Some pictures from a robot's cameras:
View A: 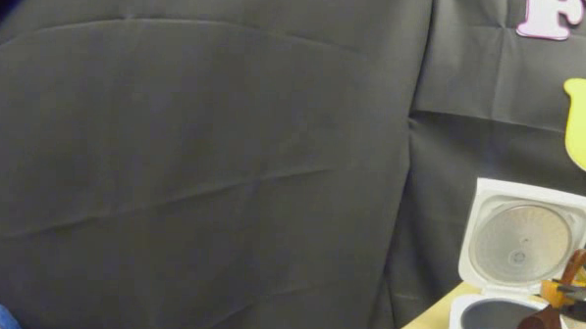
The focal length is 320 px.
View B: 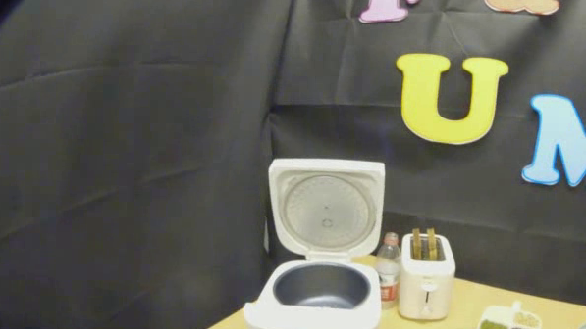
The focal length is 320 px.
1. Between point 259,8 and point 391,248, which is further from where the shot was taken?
Point 259,8 lies farther out.
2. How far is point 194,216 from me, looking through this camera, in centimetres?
Approximately 110.4 cm.
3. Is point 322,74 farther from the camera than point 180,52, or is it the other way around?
I'd go with point 322,74.
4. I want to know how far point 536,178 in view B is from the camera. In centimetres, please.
The camera is 75.9 cm from point 536,178 in view B.
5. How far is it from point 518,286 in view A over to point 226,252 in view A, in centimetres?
69.4 cm
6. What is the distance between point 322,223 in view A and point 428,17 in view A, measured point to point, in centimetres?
About 106.9 cm apart.
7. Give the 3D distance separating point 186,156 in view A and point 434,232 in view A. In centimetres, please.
They're about 91.4 cm apart.
